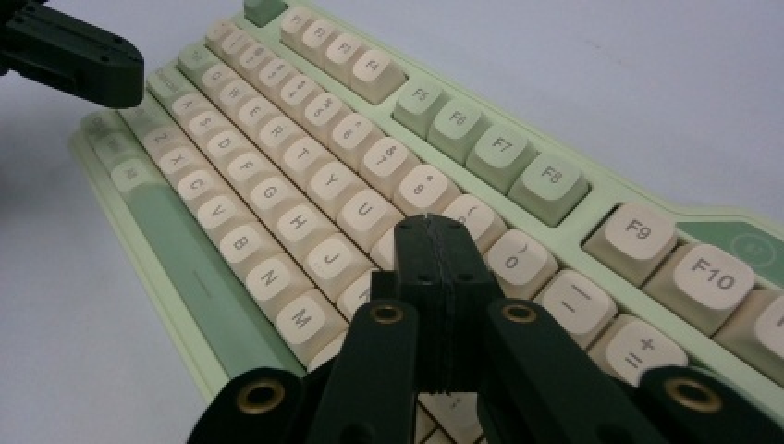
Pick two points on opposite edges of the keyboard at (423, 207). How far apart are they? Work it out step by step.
Real span ≈ 24.6 cm
Opposite edges: (96, 192), (772, 223)
Span in pixels = √((772 − 96)² + (223 − 192)²) = 677 px
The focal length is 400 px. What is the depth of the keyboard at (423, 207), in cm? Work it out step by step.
Depth = focal length × real span / span in pixels = 400 × 24.6 / 677 = 14.5 cm
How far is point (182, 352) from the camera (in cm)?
13.1
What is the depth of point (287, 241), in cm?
13.7
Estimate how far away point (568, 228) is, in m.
0.122
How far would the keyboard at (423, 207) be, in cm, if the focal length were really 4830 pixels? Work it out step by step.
Depth = focal length × real span / span in pixels = 4830 × 24.6 / 677 = 175.5 cm
